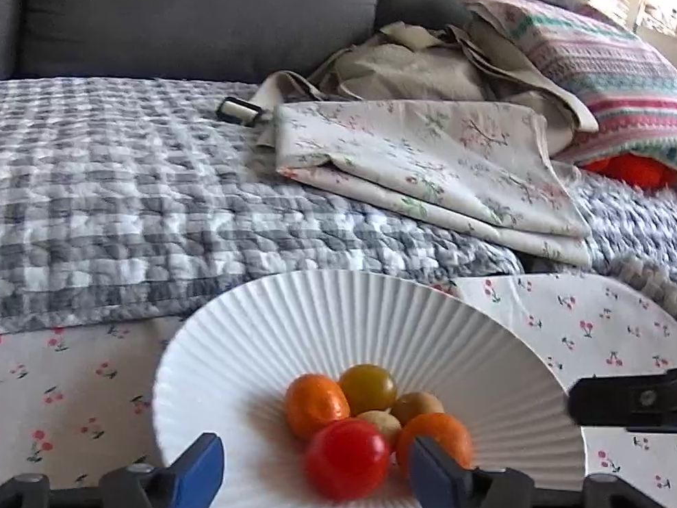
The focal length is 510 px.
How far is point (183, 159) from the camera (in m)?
0.39
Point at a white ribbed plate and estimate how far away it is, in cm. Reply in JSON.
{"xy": [256, 344], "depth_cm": 27.7}
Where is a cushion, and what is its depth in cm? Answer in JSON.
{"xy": [619, 70], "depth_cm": 54.5}
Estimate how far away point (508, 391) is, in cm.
27.5
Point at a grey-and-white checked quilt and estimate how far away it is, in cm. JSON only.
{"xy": [16, 194], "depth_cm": 29.9}
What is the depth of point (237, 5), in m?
0.65
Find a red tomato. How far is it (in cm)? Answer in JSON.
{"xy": [346, 459], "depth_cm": 21.3}
